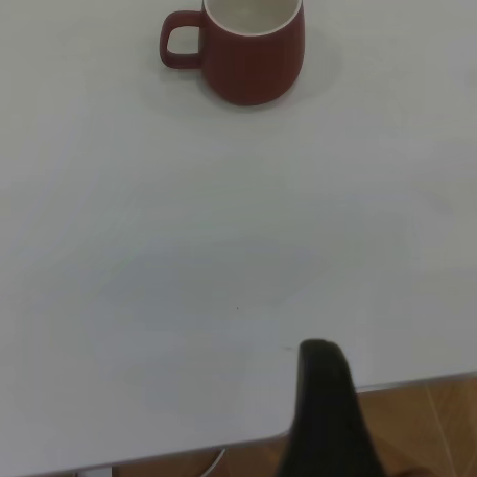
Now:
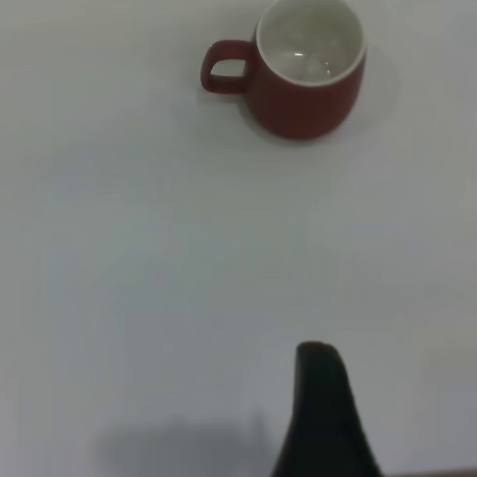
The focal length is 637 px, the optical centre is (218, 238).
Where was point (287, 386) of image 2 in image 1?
on the gripper
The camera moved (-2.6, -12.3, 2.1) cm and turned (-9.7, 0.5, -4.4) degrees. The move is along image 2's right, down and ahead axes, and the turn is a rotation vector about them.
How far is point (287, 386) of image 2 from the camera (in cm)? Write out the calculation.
In image 1: it moves with the camera, so can't triangulate
Depth ≈ 10.6 cm
